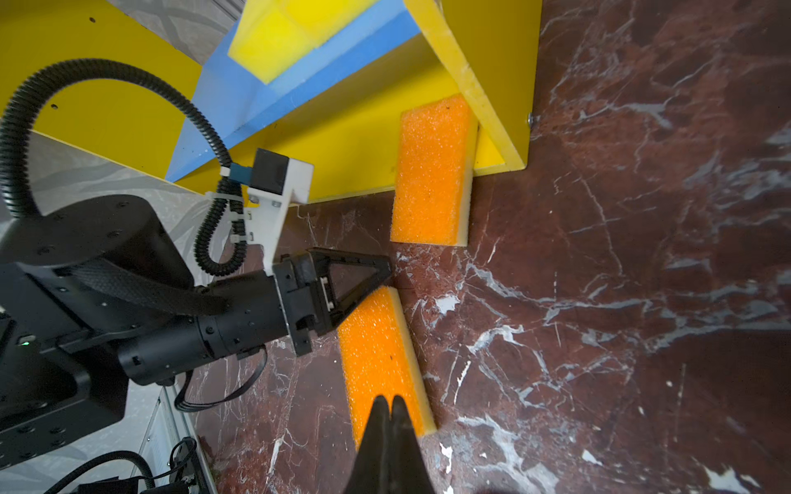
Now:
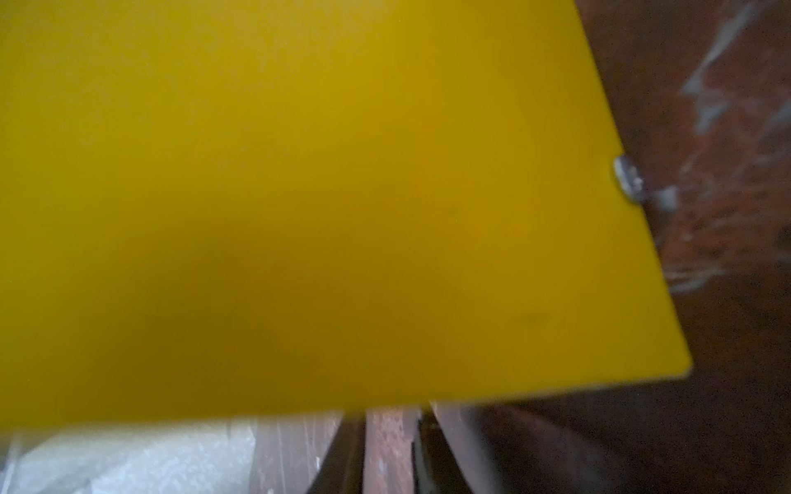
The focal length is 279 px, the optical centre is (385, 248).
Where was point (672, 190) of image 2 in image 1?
[539, 116]
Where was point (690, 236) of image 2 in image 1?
[538, 127]
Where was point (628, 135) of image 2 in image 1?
[535, 99]
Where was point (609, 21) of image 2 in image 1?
[543, 63]
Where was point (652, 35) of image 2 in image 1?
[550, 73]
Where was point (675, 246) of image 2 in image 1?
[535, 130]
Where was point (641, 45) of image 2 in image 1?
[547, 74]
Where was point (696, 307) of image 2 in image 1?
[534, 143]
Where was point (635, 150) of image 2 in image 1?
[535, 104]
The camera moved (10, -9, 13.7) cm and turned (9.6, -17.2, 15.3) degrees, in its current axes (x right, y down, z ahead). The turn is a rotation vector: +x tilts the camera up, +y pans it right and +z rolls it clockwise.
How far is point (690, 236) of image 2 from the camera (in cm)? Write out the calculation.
Same point in image 1: (538, 127)
Lens distortion: small
With the camera's turn undone = (538, 127) rotated by (-9.6, 17.2, -15.3) degrees = (612, 107)
Disparity in y = 107 - 236 = -129 px
Pixels from centre = 107 - 248 = -141 px
Depth = (focal length * move down - pixels from centre * move ahead) / disparity = (279 * (-9) - (-141) * 13.7) / (-129) = (-2511 - (-1931.7)) / (-129) = -579.3 / (-129) = 4.5 cm
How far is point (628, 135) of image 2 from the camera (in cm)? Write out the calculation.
Same point in image 1: (535, 99)
Lens distortion: small, but non-square pixels can throw off triangulation
Depth ~ 6.6 cm
